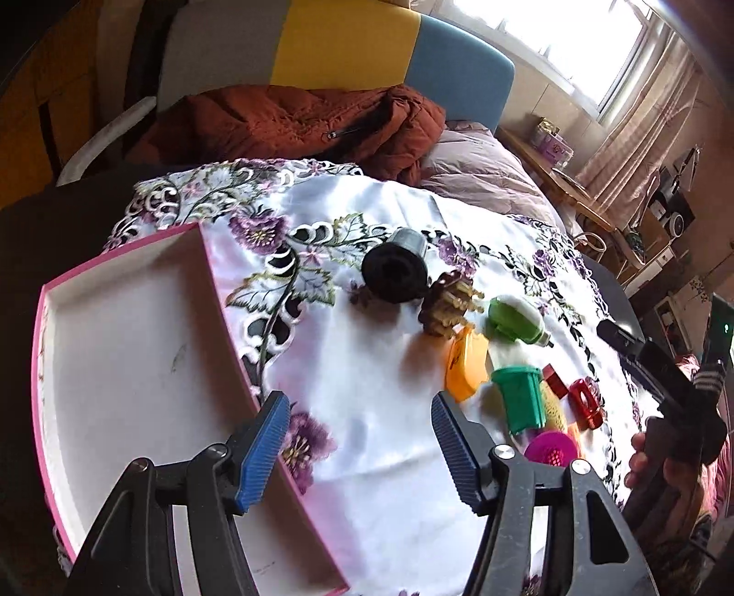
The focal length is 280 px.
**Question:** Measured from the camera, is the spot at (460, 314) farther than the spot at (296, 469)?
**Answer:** Yep.

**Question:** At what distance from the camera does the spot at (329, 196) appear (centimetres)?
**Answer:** Approx. 31.6 cm.

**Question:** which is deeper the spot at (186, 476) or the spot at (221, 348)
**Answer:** The spot at (221, 348).

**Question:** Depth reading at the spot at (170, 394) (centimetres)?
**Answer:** Approx. 16.3 cm.

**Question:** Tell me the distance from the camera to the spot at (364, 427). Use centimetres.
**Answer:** Approx. 19.3 cm.

